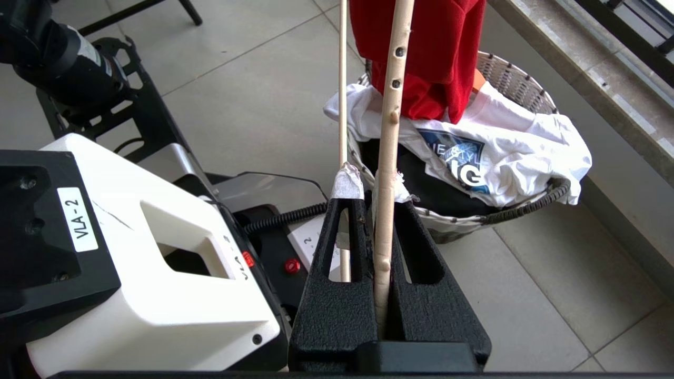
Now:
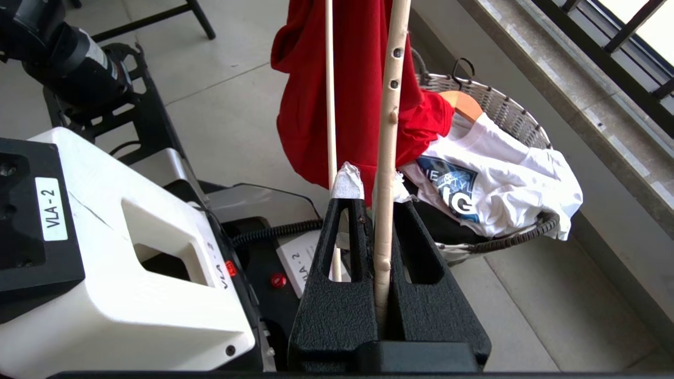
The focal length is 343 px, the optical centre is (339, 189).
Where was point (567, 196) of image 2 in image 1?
[576, 160]
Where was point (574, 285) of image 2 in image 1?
[582, 247]
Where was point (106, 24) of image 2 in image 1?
[87, 18]
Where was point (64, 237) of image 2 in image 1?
[94, 246]
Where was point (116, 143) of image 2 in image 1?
[118, 142]
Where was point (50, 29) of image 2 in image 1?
[39, 29]
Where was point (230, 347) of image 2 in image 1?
[257, 336]
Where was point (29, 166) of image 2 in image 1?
[49, 177]
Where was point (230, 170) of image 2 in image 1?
[233, 159]
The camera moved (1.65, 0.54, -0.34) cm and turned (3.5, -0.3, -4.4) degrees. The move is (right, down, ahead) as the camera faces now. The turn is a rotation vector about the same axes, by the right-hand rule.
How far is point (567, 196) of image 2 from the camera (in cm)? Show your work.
In image 1: (576, 160)
Lens distortion: small
Corrected for the turn = (576, 160) rotated by (-3.5, 0.3, 4.4) degrees = (579, 199)
Disparity in x = 579 - 567 = 12 px
Pixels from centre = 579 - 339 = 240 px
Depth = (focal length * move right - pixels from centre * move ahead) / disparity = (343 * 1.65 - 240 * (-0.34)) / 12 = (565.95 - (-81.6)) / 12 = 647.55 / 12 = 54.0 cm
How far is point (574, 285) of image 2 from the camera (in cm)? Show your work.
In image 1: (582, 247)
Lens distortion: small
Corrected for the turn = (582, 247) rotated by (-3.5, 0.3, 4.4) degrees = (582, 288)
Disparity in x = 582 - 574 = 8 px, too small to triangulate
Estimated depth: about 84.1 cm
